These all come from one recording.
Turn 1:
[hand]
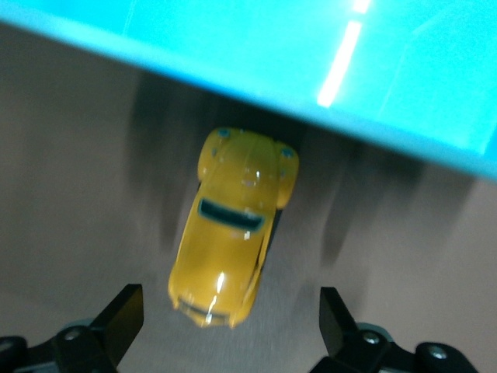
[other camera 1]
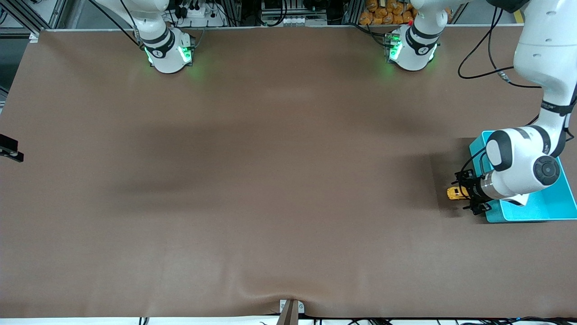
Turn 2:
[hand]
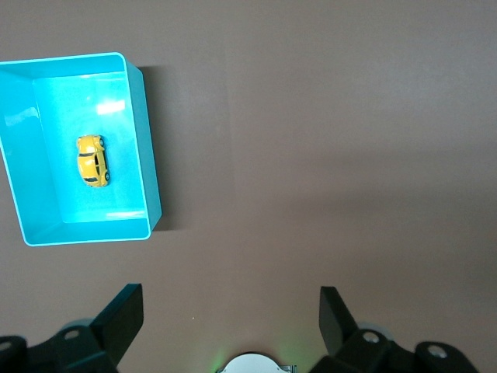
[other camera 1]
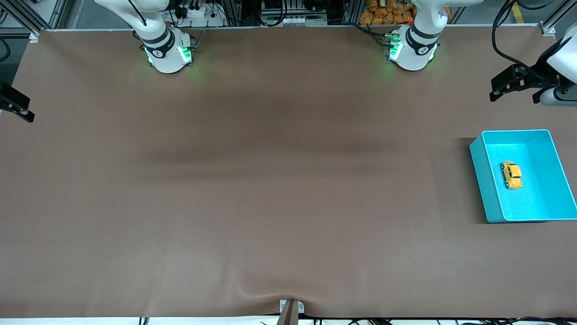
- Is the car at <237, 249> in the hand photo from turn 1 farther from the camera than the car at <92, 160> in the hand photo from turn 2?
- no
